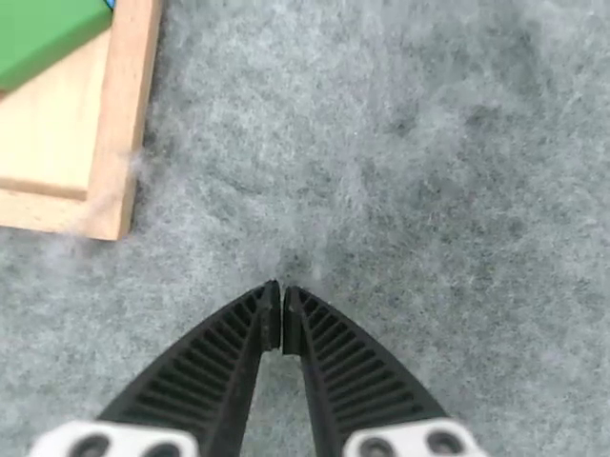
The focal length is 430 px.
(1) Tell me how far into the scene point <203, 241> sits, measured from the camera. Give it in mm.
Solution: Its depth is about 132 millimeters.
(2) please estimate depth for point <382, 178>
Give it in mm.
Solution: The camera is 137 millimeters from point <382, 178>.
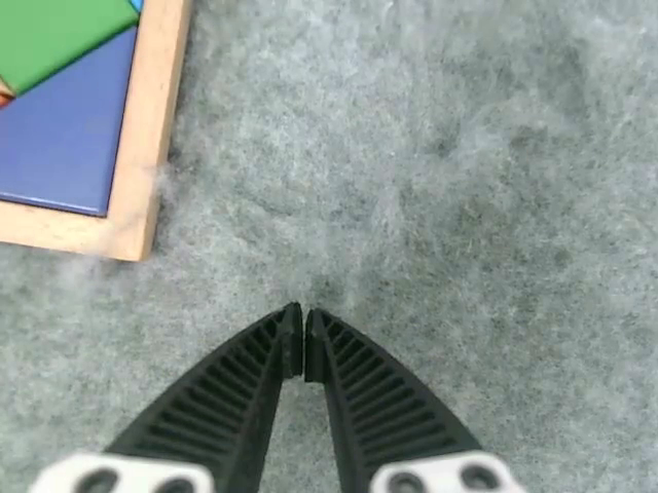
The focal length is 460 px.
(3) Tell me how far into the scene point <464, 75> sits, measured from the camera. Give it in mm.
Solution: Its depth is about 140 millimeters.
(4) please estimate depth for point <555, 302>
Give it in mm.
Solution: The camera is 145 millimeters from point <555, 302>.
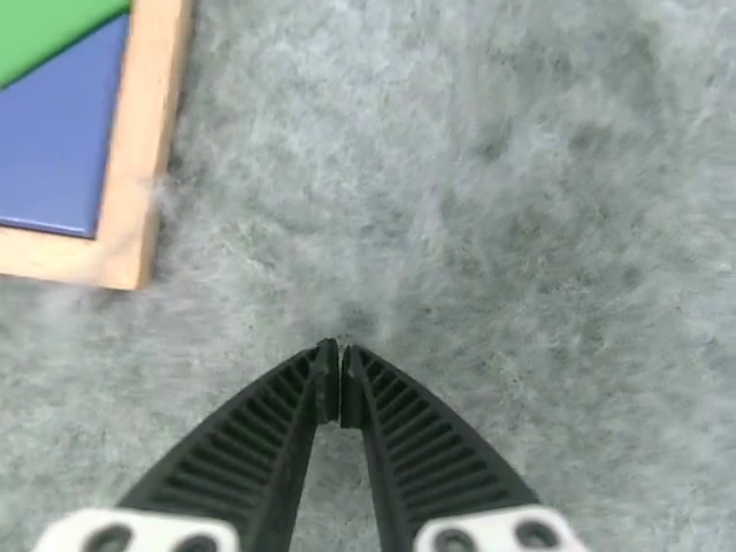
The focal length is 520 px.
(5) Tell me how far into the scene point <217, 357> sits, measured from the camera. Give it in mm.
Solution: Its depth is about 127 millimeters.
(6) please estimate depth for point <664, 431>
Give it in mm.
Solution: The camera is 141 millimeters from point <664, 431>.
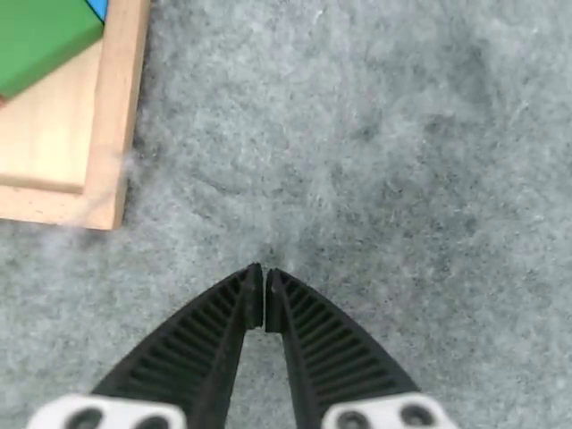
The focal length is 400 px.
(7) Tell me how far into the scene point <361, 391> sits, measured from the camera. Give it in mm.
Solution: Its depth is about 83 millimeters.
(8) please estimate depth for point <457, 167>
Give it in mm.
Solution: The camera is 147 millimeters from point <457, 167>.
